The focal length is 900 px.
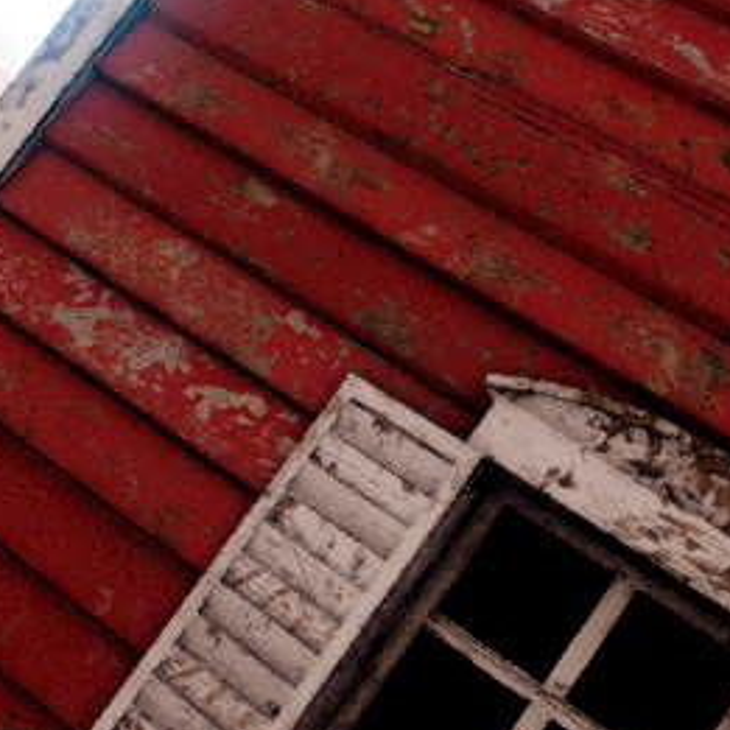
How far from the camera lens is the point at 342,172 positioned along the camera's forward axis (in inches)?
91.8

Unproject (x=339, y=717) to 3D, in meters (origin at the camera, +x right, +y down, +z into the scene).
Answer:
(-0.06, 0.73, 1.81)

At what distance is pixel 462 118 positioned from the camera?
2267 mm

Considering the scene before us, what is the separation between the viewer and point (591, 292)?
1.99m

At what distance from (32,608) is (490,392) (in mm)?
1146

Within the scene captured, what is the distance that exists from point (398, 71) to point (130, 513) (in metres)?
1.22

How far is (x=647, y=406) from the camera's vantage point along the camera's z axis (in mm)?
1843

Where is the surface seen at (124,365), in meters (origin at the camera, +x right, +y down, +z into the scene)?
(-0.54, 0.03, 2.32)

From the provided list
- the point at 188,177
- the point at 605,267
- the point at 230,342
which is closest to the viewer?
the point at 605,267

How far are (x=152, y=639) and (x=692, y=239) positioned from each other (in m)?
1.46

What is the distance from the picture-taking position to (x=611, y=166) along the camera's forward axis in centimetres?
208

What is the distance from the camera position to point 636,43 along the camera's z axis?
2.19 meters

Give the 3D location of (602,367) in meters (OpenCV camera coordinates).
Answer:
(0.51, 0.01, 1.90)

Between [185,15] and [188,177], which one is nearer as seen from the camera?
[188,177]

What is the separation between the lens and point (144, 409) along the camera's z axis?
2244mm

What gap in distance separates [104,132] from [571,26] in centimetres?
119

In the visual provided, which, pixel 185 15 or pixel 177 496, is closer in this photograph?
pixel 177 496

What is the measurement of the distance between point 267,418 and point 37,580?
25.2 inches

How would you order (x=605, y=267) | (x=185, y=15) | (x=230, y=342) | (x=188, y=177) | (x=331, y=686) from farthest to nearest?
(x=185, y=15)
(x=188, y=177)
(x=230, y=342)
(x=605, y=267)
(x=331, y=686)

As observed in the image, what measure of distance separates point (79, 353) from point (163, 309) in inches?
9.0

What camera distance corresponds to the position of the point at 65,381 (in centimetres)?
237

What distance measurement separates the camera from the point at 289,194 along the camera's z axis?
2.37 m

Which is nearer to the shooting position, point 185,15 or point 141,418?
point 141,418
